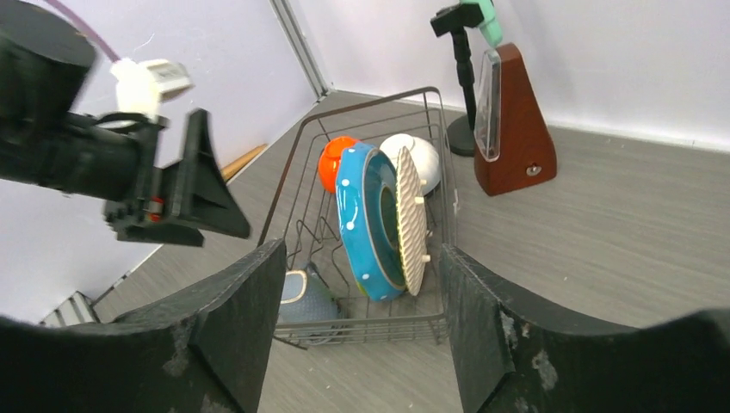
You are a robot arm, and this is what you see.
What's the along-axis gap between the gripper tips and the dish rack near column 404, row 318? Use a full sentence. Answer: Measured along the approach axis, the fingertips are short of the dish rack near column 404, row 318 by 66 mm.
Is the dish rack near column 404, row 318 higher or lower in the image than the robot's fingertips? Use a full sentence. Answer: The dish rack near column 404, row 318 is lower in the image.
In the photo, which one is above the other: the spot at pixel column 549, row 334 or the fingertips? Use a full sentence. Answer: The fingertips appear above the spot at pixel column 549, row 334 in the photo.
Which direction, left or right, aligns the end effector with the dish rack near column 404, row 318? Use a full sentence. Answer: To center on the dish rack near column 404, row 318, the arm must translate right.
